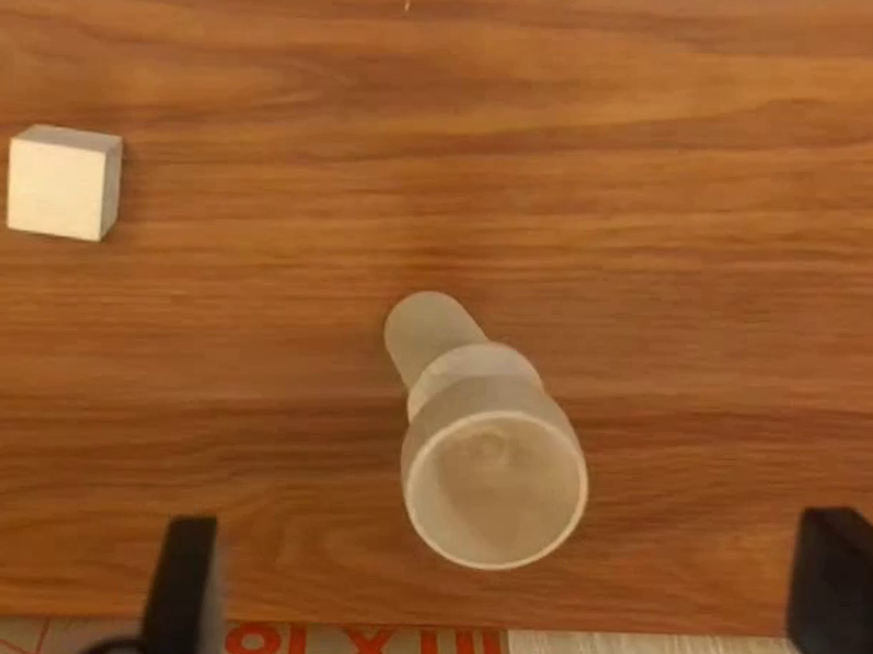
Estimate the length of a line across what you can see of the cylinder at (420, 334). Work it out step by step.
Physical size ~ 3.0 cm
Edge pixels: (389, 354), (464, 308)
Size in pixels = sqrt((464 - 389)**2 + (354 - 308)**2) = 88 px
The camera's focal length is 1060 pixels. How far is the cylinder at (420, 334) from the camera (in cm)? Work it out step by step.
Distance = focal length * physical size / size in pixels = 1060 * 3.0 / 88 = 36.1 cm
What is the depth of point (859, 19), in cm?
33.4
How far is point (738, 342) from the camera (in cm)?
38.1
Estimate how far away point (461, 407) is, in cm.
27.7
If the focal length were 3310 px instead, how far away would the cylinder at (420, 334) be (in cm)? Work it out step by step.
Distance = focal length * physical size / size in pixels = 3310 * 3.0 / 88 = 112.8 cm
